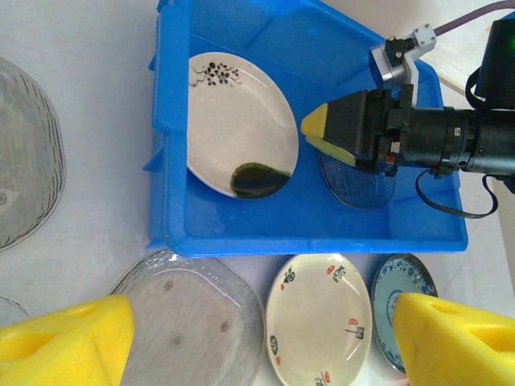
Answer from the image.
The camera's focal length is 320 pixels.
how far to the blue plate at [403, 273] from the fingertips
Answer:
about 41.2 cm
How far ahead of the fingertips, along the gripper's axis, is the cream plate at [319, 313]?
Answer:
about 18.5 cm
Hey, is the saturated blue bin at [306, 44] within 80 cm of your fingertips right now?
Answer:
yes
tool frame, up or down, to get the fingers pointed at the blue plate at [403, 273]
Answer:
down
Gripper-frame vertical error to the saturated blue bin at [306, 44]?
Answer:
up 6.9 cm
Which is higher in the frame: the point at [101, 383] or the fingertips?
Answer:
the fingertips
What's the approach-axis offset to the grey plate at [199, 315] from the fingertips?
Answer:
about 13.1 cm
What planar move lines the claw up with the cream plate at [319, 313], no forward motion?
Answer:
right 6.4 cm and down 19.7 cm
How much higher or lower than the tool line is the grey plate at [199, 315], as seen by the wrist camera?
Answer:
down 14.3 cm
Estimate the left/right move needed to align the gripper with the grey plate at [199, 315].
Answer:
left 5.4 cm
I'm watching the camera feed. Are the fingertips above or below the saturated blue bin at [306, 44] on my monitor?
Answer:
below
